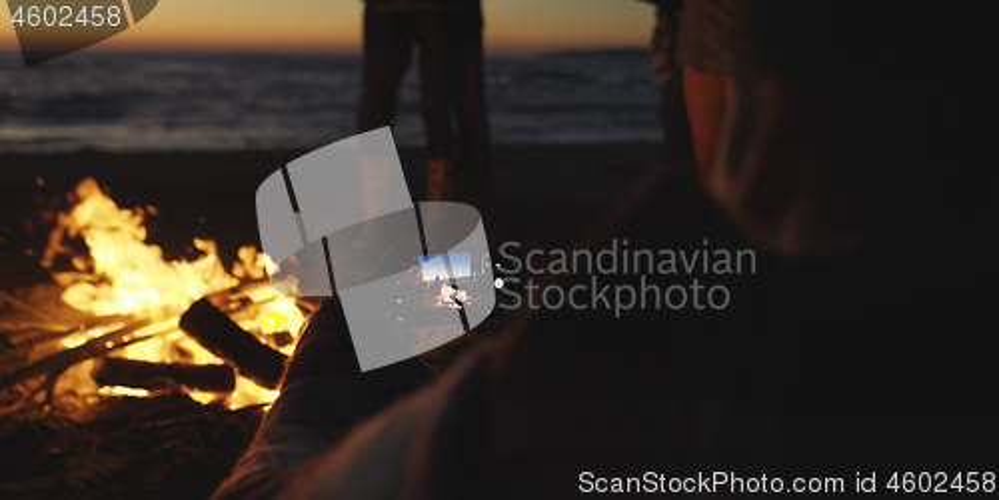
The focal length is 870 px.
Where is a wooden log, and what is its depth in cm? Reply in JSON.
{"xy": [164, 375], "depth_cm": 247.4}
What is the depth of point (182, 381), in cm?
247.4
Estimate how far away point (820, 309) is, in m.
1.09
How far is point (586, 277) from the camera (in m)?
1.14
